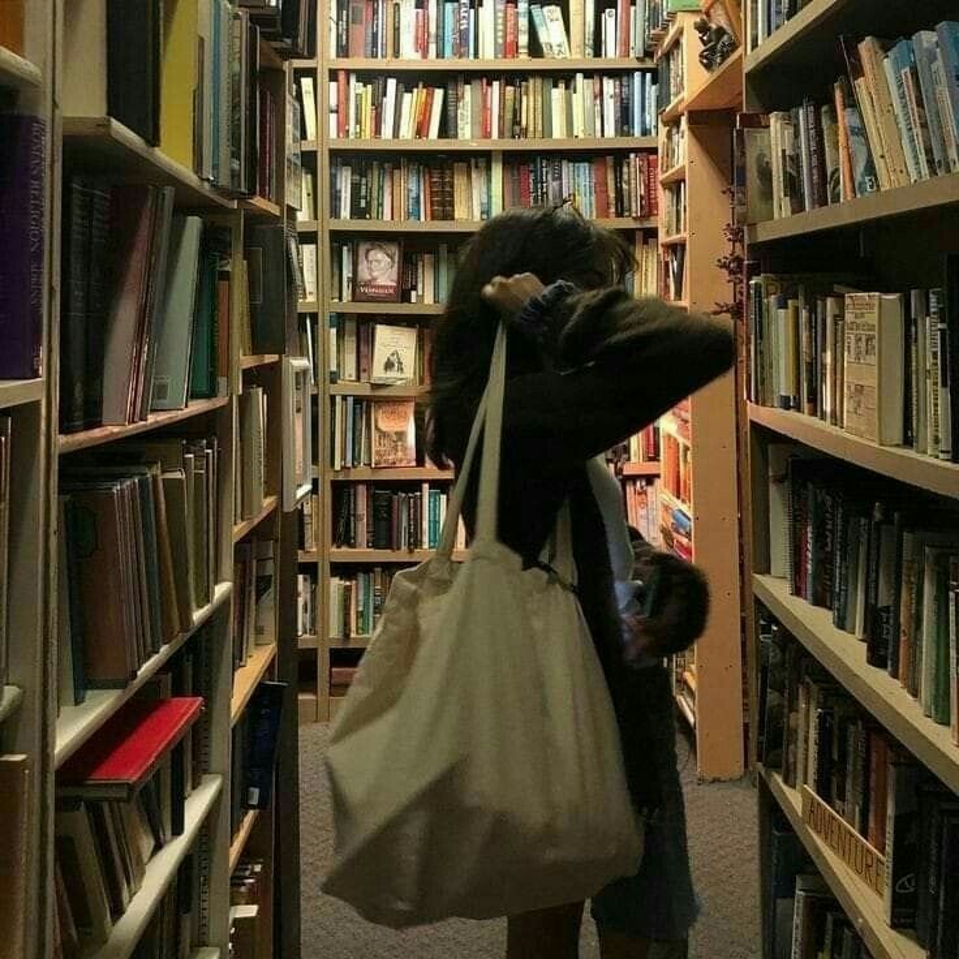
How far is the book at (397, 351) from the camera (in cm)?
402.3
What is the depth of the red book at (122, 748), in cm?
133.1
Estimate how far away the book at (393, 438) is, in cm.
403.9
